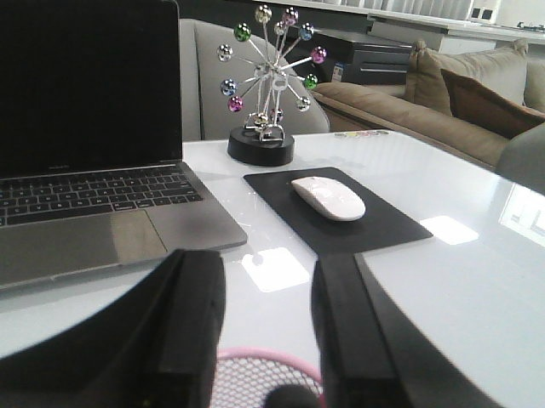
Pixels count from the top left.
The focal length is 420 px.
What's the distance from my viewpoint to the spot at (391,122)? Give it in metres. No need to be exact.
1.40 metres or so.
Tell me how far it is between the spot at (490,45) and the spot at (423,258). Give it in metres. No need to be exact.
Close to 2.17 metres.
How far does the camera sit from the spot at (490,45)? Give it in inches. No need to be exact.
Maybe 87 inches.
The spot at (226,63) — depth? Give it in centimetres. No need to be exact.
Maybe 88 centimetres.
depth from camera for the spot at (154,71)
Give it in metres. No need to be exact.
I'd say 0.54 metres.
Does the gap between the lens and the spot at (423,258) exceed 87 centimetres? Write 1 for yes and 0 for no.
0
